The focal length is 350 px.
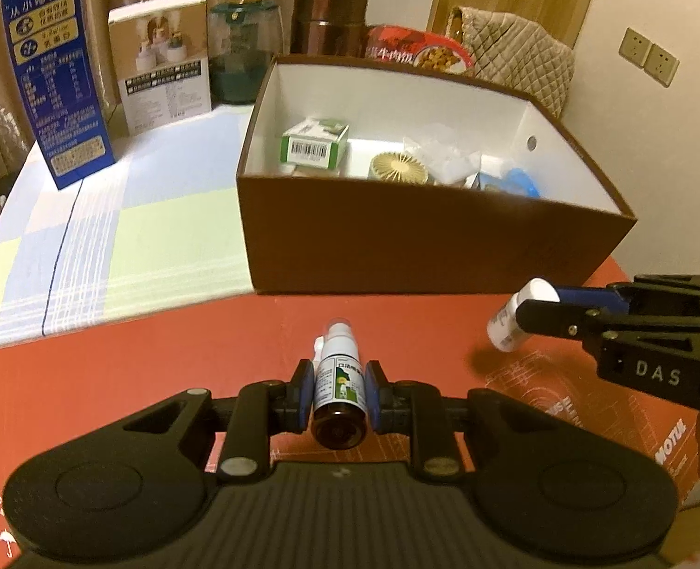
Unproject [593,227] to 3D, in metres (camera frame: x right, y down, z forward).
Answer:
(0.206, -0.048, 0.236)

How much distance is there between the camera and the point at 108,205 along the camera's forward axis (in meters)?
0.31

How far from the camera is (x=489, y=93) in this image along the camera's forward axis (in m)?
0.37

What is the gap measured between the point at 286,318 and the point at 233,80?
0.38 m

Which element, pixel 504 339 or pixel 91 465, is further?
pixel 504 339

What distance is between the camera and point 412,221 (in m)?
0.22

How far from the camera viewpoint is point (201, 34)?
0.34 m

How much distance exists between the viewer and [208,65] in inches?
15.49

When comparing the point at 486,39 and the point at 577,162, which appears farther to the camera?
the point at 486,39

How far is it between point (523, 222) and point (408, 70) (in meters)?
0.25

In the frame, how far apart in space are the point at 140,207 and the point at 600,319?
404 mm

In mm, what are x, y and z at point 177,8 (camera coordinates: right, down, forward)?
(-213, -347, 287)

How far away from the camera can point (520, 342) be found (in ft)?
0.63

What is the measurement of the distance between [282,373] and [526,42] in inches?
32.05

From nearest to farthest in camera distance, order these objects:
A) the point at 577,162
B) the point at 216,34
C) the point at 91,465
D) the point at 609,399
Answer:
the point at 91,465 < the point at 609,399 < the point at 577,162 < the point at 216,34

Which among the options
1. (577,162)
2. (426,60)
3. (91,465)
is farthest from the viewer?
(426,60)

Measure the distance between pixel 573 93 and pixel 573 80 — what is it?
4.1 cm

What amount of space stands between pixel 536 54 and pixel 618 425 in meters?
0.78

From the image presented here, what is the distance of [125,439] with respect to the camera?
5.9 cm

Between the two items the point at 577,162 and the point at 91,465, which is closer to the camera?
the point at 91,465

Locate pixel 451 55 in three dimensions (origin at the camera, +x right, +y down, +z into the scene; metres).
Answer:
(0.174, -0.386, 0.475)

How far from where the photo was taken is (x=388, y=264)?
26.1cm

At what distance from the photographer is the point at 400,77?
357 millimetres
